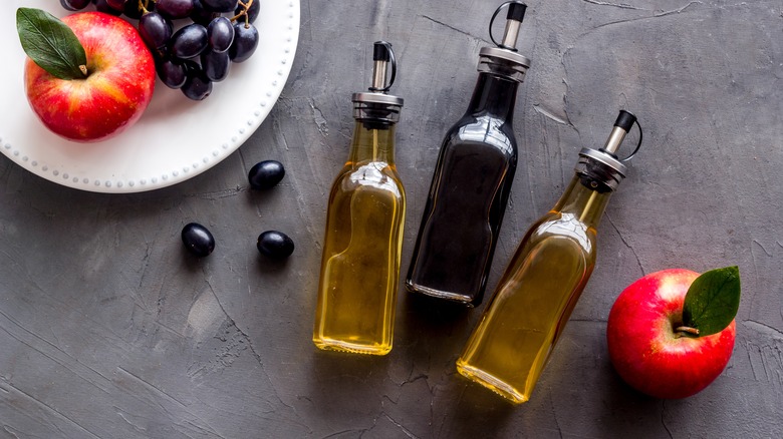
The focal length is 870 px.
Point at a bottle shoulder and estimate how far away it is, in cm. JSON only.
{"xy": [482, 134], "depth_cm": 53.7}
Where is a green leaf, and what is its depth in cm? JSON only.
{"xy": [51, 43], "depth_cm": 51.0}
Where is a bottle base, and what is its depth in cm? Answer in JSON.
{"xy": [350, 347], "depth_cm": 56.2}
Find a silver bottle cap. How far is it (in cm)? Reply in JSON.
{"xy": [379, 89], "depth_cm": 54.7}
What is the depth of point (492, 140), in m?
0.536
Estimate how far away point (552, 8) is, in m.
0.587
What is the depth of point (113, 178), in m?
0.569
